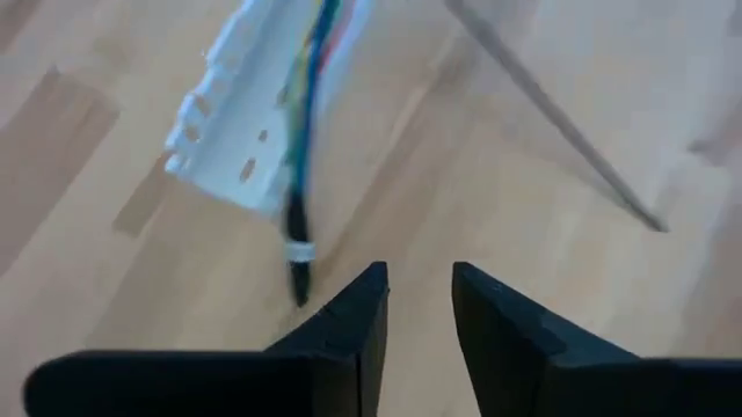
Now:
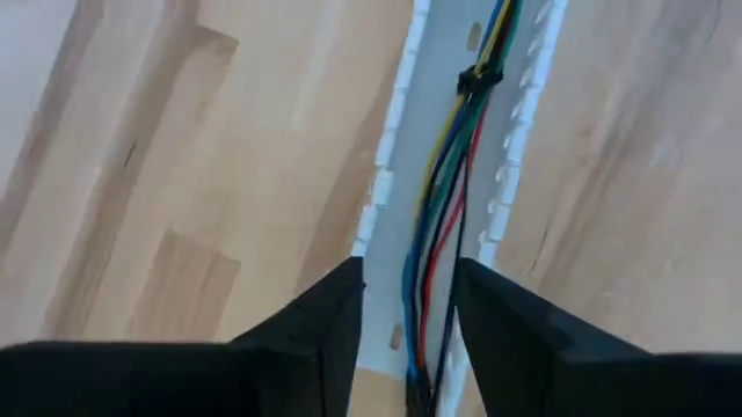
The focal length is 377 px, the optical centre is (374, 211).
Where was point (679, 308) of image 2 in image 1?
[478, 205]
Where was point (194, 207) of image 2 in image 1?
[76, 49]
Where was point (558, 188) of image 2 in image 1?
[400, 99]
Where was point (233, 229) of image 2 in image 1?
[113, 76]
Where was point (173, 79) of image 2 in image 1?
out of view
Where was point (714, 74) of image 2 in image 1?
[515, 45]
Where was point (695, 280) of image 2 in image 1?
[490, 186]
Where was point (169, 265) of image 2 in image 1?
[35, 95]
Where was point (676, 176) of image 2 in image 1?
[485, 109]
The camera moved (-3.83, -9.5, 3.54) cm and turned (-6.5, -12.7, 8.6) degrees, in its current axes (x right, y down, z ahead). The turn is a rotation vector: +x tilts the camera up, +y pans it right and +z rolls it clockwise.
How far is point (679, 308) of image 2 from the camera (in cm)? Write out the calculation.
Match in image 1: (478, 205)
Lens distortion: small
Without the rotation = (478, 205) rotated by (6.5, 12.7, -8.6) degrees = (571, 135)
Disparity in y = 135 - 308 = -173 px
Pixels from centre = 135 - 211 = -76 px
Depth = (focal length * move down - pixels from centre * move ahead) / disparity = (377 * (-9.5) - (-76) * 3.54) / (-173) = (-3581.5 - (-269.04)) / (-173) = -3312.46 / (-173) = 19.1 cm
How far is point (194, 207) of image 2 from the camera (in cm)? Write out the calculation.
Match in image 1: (76, 49)
Lens distortion: small
Without the rotation = (76, 49) rotated by (6.5, 12.7, -8.6) degrees = (163, 60)
Disparity in y = 60 - 207 = -147 px
Pixels from centre = 60 - 211 = -151 px
Depth = (focal length * move down - pixels from centre * move ahead) / disparity = (377 * (-9.5) - (-151) * 3.54) / (-147) = (-3581.5 - (-534.54)) / (-147) = -3046.96 / (-147) = 20.7 cm
